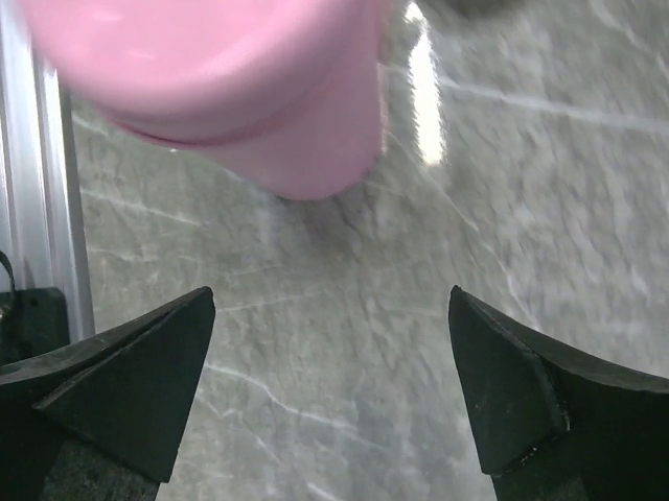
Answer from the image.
Looking down the gripper's axis, the fingertips are behind the lid by 1.8 cm.
The horizontal offset in the image from the tool tip to the lid is 4.1 cm to the left.
